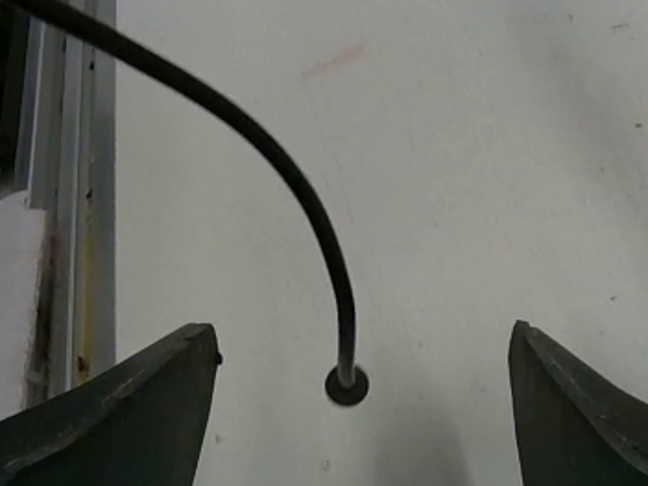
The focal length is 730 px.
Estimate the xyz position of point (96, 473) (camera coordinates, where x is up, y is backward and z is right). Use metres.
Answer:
(-0.029, -0.092, -0.028)

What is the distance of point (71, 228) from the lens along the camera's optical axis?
31.9 centimetres

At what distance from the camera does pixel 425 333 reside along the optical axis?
0.21m

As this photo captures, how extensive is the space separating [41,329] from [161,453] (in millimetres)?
185

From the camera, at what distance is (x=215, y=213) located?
27.6 cm

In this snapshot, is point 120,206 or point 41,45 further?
point 41,45

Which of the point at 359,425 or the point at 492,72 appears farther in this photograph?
the point at 492,72

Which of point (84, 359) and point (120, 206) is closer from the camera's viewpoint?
point (84, 359)

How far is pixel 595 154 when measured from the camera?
0.733 feet

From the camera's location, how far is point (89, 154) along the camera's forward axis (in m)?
0.35

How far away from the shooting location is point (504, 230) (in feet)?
0.73

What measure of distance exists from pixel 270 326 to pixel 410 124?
88mm

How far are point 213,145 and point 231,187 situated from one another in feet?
0.09

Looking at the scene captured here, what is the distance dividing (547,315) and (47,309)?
0.19 m

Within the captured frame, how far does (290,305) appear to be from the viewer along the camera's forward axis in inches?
9.46

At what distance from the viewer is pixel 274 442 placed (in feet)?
0.71

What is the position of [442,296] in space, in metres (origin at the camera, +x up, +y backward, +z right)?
(-0.016, -0.219, 0.036)

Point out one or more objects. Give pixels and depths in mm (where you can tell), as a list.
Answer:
- cable [263, 150]
- small round plug [351, 392]: 215 mm
